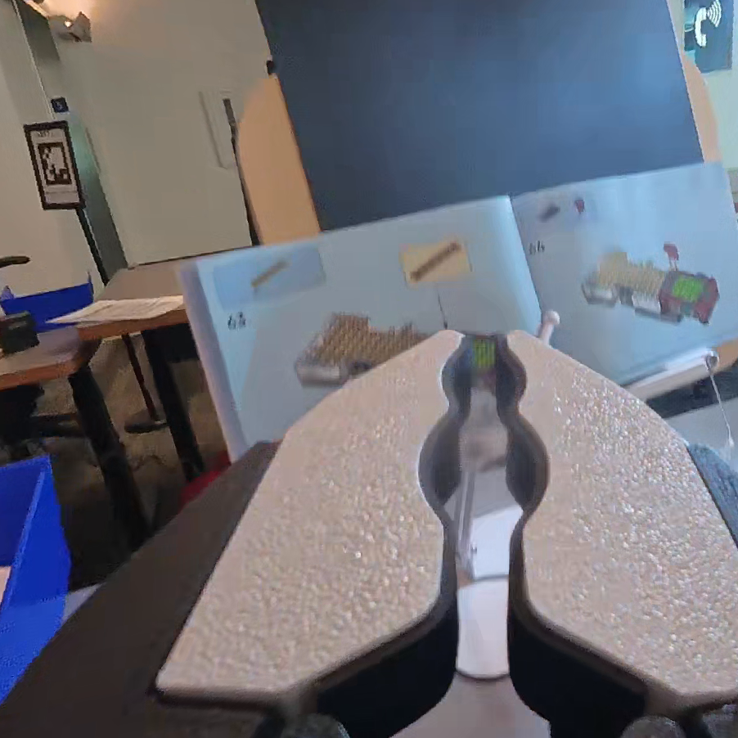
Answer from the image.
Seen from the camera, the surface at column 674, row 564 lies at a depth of 7.1 cm.
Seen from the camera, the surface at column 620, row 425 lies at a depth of 9.4 cm.
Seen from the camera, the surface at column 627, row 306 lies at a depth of 39.9 cm.
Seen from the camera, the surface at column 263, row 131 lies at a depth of 35.9 cm.
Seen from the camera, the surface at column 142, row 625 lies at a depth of 7.5 cm.
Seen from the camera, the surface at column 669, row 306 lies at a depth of 41.5 cm.
